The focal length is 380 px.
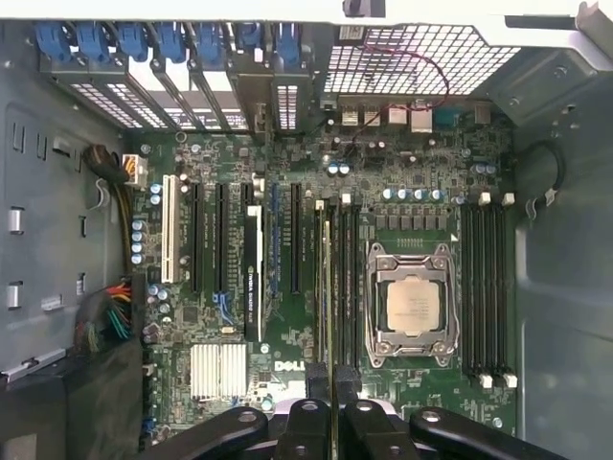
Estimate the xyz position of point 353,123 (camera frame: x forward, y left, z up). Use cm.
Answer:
(30.6, -4.0, 9.1)

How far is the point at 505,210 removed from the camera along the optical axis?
12.57 inches

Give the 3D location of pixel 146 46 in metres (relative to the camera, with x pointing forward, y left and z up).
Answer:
(0.199, 0.084, 0.100)

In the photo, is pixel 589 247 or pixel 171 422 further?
pixel 171 422

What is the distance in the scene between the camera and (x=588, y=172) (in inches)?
9.67

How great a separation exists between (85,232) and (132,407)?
12.8 cm

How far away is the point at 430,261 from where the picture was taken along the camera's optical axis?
1.036ft

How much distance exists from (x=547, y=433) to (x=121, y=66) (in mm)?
384

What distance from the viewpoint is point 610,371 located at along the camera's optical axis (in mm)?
227

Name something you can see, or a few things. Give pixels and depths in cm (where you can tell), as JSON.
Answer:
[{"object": "ram", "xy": [329, 288]}, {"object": "socket", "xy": [412, 305], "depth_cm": 31.0}]

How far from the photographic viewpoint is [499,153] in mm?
326

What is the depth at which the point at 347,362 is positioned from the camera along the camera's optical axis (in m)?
0.314

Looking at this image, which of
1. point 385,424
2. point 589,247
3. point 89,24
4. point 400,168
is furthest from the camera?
point 400,168

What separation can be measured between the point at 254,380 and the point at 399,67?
25.9cm

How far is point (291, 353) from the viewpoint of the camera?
1.031 feet

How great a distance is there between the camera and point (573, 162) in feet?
0.849

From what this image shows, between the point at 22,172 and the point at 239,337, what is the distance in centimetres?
18.9

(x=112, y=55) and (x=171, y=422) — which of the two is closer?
(x=112, y=55)
